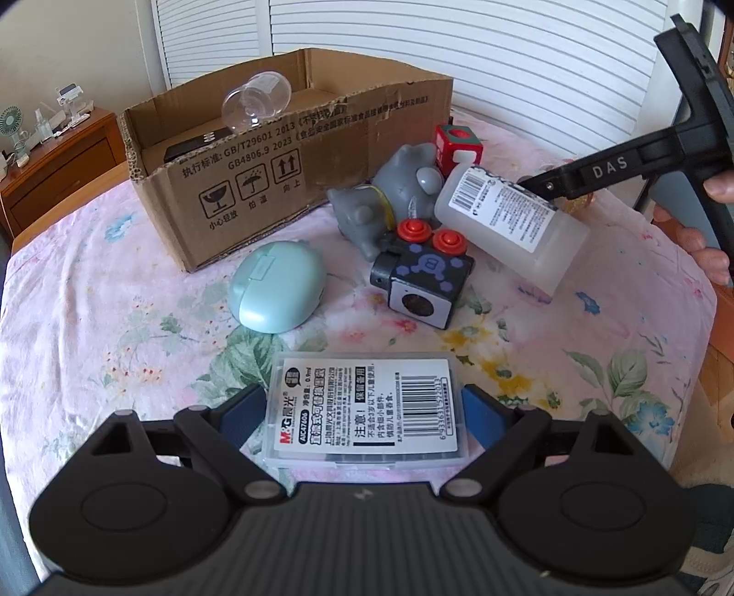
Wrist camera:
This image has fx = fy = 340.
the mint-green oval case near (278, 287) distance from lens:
0.170 m.
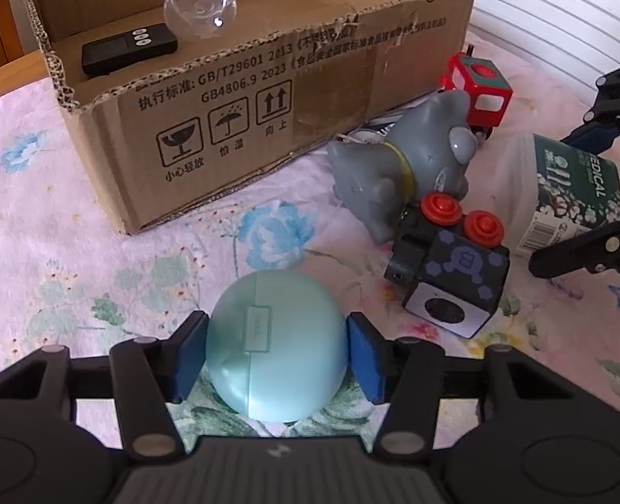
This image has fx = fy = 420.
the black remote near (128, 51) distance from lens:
0.241 m.
